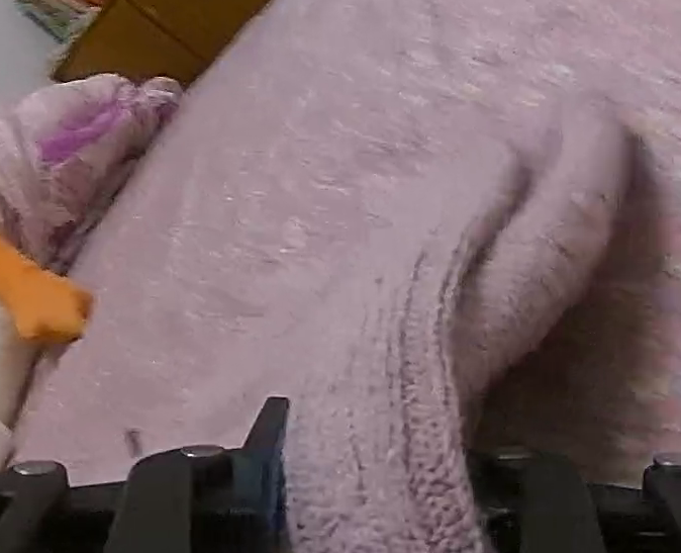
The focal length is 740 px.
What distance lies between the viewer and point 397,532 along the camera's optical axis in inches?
3.70

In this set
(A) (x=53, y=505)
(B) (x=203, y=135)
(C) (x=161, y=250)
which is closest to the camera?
(A) (x=53, y=505)

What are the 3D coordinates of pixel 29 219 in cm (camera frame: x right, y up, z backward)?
(-54.6, 9.5, -124.9)

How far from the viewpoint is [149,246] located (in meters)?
0.696

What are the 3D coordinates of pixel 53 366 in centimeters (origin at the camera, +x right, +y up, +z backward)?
(-31.5, -10.1, -78.6)

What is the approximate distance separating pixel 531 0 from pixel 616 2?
7.4cm

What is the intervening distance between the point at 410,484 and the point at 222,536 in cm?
2.6

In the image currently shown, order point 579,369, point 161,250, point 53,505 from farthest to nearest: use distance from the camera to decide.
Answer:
point 161,250 → point 579,369 → point 53,505

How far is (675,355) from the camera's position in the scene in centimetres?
13.7

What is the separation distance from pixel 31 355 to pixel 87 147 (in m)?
0.575

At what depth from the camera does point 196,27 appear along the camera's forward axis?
7.738 feet

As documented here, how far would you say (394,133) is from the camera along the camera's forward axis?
0.353 m

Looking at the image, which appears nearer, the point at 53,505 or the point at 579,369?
the point at 53,505

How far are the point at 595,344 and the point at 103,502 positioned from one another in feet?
0.345

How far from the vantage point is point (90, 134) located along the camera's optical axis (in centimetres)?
140.2

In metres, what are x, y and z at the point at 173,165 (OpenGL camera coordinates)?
(-0.211, 0.139, -0.932)

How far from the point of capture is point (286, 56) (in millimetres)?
741

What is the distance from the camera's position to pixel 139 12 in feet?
7.708

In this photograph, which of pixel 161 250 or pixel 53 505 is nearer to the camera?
pixel 53 505

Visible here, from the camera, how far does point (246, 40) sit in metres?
1.267

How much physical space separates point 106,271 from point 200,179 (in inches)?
8.61

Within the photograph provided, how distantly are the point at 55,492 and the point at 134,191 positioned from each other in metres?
1.030
